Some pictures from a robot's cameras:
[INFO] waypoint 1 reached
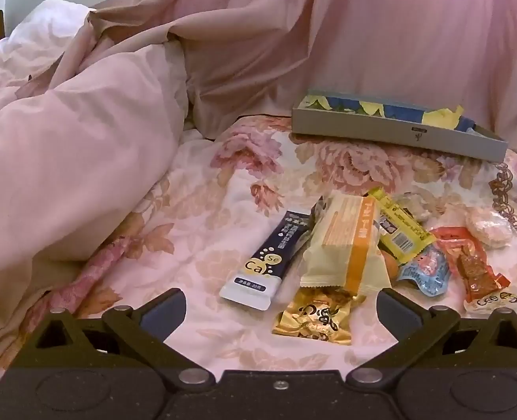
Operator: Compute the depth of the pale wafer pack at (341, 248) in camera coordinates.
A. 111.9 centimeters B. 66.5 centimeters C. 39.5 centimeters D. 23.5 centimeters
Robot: D.
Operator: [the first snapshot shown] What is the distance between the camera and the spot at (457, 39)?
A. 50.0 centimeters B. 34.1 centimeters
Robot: A.
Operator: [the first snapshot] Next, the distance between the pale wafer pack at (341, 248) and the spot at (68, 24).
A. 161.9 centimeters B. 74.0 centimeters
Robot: B.
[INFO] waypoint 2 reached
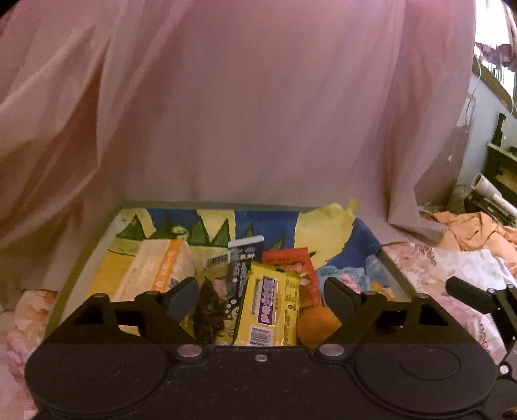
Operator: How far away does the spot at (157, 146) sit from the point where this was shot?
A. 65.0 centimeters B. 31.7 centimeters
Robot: B.
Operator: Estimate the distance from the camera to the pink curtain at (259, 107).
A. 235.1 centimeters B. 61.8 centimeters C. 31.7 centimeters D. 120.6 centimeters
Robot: C.
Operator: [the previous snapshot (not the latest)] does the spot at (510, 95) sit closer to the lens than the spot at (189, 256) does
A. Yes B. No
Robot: B.
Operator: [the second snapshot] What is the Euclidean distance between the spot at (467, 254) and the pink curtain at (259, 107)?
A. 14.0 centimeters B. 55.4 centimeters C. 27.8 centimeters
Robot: B.
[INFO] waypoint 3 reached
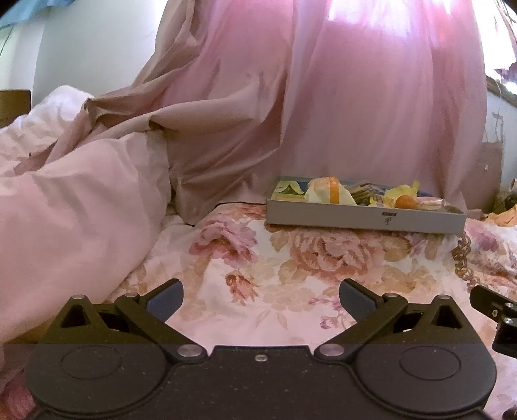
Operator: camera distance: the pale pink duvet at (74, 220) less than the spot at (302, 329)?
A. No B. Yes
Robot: B.
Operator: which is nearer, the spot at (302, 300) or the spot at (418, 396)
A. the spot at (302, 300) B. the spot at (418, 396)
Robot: B.
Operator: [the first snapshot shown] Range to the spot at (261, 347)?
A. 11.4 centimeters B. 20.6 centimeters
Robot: B.
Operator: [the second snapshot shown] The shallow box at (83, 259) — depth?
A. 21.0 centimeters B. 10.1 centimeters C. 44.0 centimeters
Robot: A.
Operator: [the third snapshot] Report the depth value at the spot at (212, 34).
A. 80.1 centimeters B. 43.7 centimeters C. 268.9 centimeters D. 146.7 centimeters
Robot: B.
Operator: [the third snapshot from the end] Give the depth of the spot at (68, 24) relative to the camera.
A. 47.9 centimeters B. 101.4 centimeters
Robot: A.
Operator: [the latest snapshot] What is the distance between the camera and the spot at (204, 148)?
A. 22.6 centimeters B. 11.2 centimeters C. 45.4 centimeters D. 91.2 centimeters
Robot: C.
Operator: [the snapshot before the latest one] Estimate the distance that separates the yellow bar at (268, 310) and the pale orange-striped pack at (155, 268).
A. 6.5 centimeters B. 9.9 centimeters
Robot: B.
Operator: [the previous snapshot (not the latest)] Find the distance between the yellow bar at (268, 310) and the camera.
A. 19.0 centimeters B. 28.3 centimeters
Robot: A.
